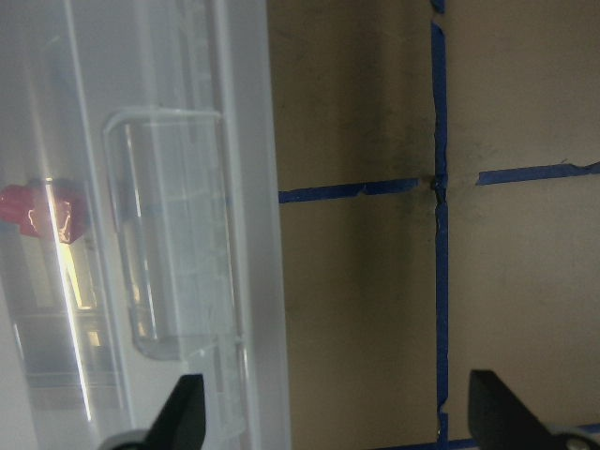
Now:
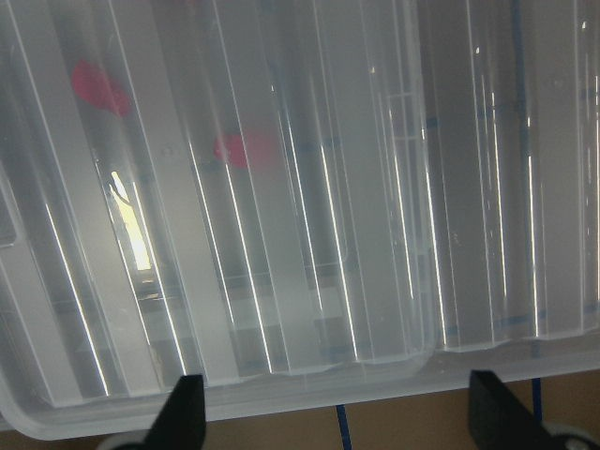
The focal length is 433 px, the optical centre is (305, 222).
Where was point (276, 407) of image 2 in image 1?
out of view
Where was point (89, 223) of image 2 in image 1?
out of view
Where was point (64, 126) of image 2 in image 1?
out of view
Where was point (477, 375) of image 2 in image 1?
on the gripper
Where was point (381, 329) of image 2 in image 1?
out of view
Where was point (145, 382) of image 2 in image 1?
out of view
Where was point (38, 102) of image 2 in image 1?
out of view
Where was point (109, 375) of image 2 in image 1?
out of view
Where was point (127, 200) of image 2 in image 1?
out of view
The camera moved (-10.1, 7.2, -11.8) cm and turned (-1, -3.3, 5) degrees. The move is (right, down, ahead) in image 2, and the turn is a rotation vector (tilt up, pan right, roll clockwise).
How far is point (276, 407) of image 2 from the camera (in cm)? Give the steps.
In image 1: out of view, so can't triangulate
Depth by eye ≈ 32.5 cm
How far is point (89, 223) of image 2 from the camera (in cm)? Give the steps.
In image 1: out of view, so can't triangulate
Depth by eye ≈ 29.6 cm
